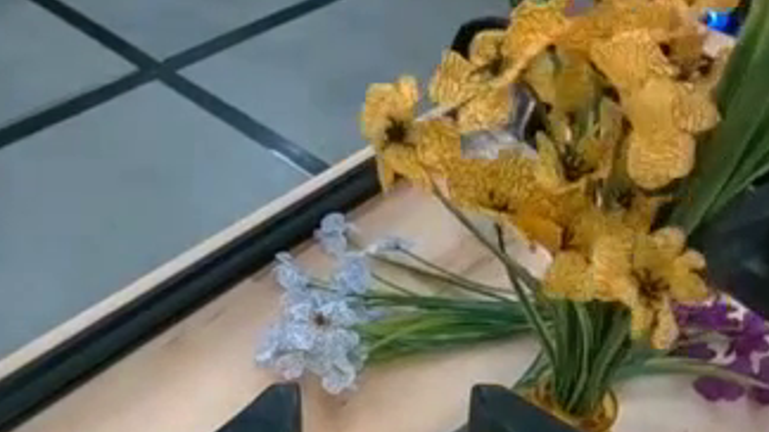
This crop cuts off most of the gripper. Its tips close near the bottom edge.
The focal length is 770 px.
how much further forward from the fingertips to the pale sprig at column 321, row 319
Report lengths in cm. Roughly is fine. Just the number.
Answer: 29
